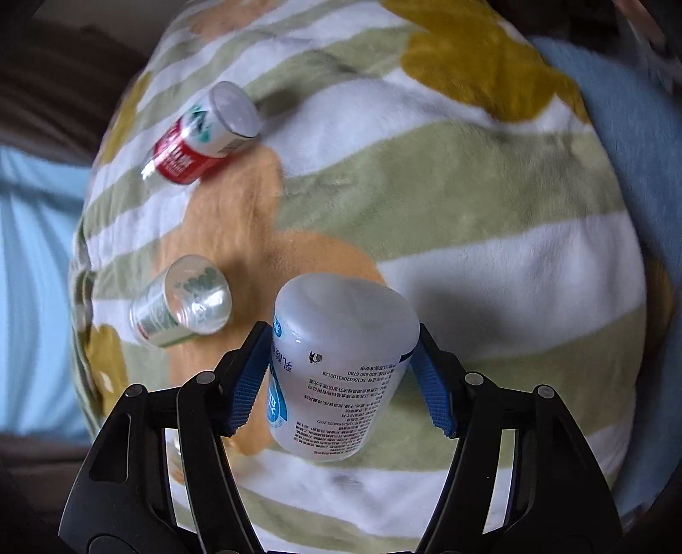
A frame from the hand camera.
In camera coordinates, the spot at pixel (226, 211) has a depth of 210 mm.
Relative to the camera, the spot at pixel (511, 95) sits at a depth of 131 mm.
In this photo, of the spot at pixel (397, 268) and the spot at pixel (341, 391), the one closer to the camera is the spot at pixel (341, 391).
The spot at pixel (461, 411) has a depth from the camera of 65 mm.
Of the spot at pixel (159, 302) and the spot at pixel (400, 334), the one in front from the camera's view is the spot at pixel (400, 334).
